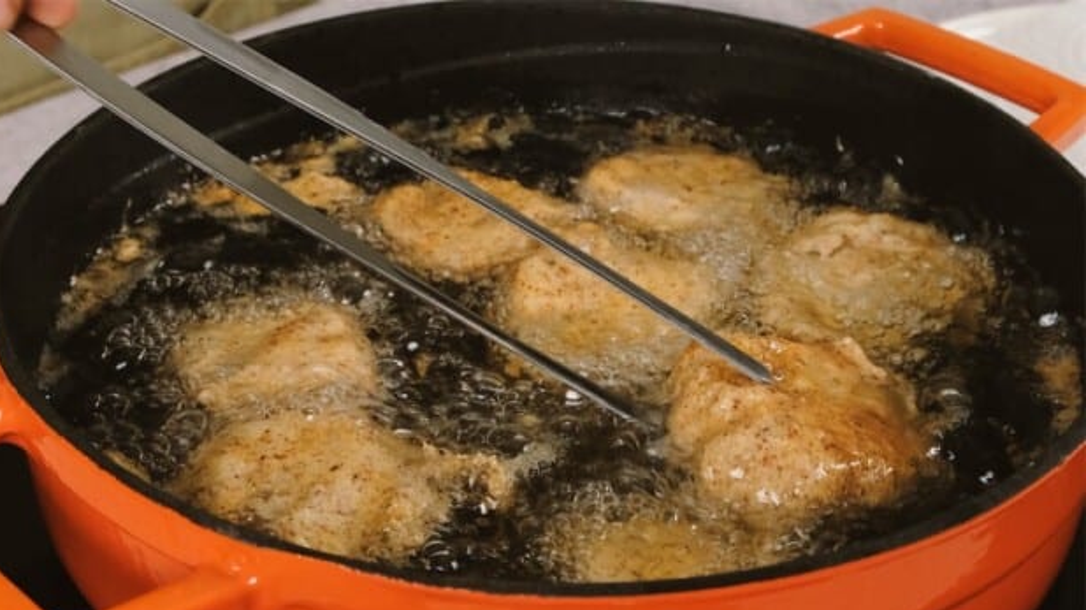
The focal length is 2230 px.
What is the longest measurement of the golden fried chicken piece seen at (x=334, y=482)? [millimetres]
90

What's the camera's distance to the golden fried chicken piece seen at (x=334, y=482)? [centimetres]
59.7

